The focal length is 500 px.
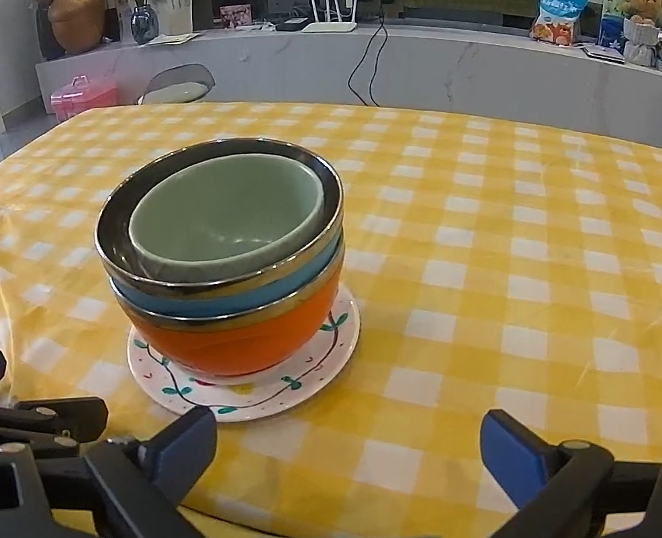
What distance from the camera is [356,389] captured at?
0.293m

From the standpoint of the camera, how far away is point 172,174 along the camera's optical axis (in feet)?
0.895

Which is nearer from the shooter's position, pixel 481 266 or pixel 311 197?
pixel 311 197

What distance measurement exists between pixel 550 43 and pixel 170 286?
6.299 feet

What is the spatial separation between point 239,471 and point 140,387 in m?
0.094

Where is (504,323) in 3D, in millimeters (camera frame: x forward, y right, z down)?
(331, 119, 37)

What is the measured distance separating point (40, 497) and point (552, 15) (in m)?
2.073

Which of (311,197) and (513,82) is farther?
(513,82)

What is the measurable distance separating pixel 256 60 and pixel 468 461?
1974 millimetres

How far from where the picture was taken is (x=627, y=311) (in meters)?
0.331

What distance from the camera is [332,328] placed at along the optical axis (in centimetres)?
31.3

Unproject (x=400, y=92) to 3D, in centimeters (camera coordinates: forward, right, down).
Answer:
(182.4, 25.9, -67.4)

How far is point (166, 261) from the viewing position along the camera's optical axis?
8.49 inches

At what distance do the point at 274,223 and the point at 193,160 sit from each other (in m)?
0.068

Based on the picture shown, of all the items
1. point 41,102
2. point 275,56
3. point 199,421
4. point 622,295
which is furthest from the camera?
point 41,102

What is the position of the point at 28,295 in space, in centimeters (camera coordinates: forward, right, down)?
(38.9, -26.9, 2.0)

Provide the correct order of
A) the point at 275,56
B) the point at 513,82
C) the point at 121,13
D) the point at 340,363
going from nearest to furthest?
the point at 340,363
the point at 513,82
the point at 275,56
the point at 121,13

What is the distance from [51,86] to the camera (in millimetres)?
2327

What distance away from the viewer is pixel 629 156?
1.841 ft

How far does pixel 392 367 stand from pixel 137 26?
2363 mm

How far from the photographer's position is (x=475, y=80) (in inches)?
67.09

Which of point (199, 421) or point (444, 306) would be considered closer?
point (199, 421)

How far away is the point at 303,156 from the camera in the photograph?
276mm
